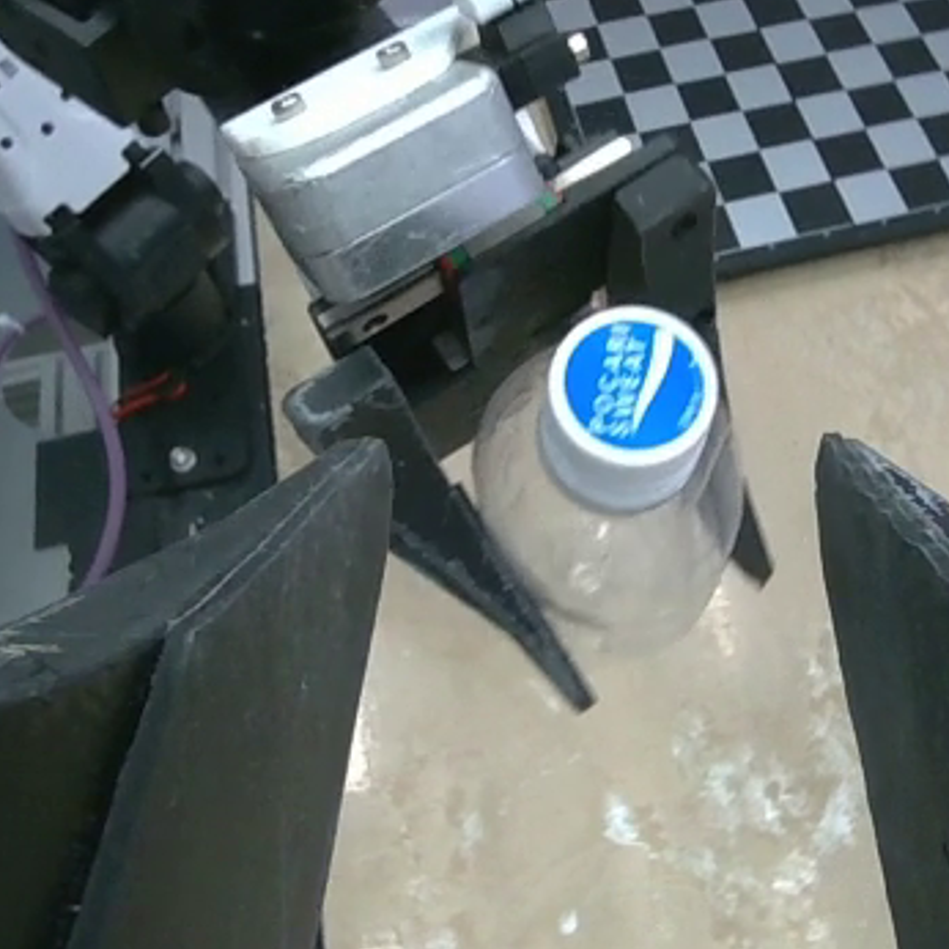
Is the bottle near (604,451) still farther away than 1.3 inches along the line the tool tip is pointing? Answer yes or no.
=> no
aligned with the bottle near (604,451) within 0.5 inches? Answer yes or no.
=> no
